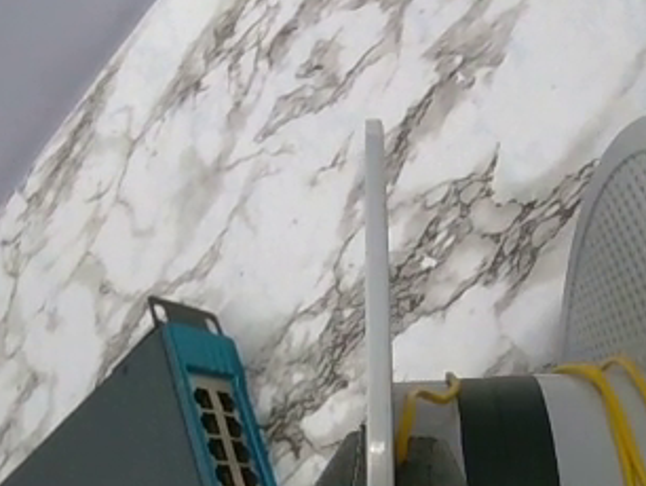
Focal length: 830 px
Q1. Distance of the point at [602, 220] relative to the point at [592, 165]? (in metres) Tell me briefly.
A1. Approximately 0.116 m.

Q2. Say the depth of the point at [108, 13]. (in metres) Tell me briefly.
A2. Roughly 0.605 m from the viewpoint.

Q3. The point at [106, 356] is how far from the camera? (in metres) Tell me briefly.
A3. 0.522 m from the camera.

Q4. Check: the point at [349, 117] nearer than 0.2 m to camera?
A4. Nope

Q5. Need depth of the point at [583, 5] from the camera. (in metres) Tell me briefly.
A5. Looks like 0.345 m.

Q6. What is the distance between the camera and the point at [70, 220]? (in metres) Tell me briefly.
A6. It's roughly 0.598 m from the lens.

